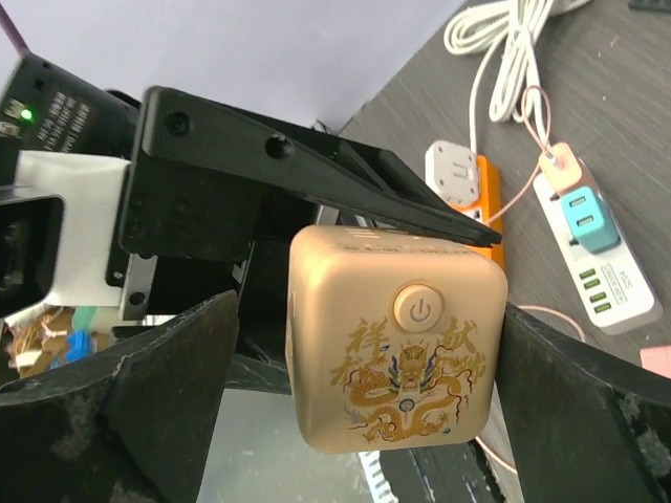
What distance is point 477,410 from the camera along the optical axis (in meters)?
0.12

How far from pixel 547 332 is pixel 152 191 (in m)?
0.14

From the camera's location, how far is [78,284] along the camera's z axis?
176mm

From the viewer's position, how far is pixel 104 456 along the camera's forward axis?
78 mm

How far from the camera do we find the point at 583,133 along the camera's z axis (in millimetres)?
437

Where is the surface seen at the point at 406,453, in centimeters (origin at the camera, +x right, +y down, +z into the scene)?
(7.3, 20.7, 45.9)

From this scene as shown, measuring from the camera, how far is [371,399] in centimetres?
11.8

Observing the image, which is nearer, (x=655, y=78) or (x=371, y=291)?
(x=371, y=291)

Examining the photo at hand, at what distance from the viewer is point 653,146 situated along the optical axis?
384 mm

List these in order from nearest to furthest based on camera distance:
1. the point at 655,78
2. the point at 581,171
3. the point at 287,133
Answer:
the point at 287,133 → the point at 581,171 → the point at 655,78

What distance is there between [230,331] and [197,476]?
4.1 cm

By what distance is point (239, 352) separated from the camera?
0.584 ft

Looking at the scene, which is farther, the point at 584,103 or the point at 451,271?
the point at 584,103

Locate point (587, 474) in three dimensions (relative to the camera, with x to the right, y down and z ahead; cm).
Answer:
(4.4, 3.9, 7.6)

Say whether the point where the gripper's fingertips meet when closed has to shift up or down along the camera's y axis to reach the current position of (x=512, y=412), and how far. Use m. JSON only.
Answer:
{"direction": "down", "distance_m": 0.025}

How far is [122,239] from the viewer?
0.544ft

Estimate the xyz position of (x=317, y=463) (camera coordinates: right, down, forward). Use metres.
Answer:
(-0.021, 0.252, 0.539)

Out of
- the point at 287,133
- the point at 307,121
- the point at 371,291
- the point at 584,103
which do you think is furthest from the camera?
the point at 307,121

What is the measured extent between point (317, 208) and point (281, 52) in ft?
1.81

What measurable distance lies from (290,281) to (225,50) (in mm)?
626

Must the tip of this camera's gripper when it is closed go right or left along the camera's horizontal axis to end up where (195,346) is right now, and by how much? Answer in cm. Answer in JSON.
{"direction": "left", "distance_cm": 4.3}

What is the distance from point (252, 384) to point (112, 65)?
618mm

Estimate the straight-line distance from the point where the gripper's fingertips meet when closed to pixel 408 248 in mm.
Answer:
35

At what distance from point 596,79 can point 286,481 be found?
0.58 meters

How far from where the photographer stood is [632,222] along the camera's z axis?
377 millimetres

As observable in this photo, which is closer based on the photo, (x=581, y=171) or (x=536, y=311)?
(x=581, y=171)

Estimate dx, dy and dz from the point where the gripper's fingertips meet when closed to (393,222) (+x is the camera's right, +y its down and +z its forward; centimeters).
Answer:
(1.1, -2.7, 0.4)
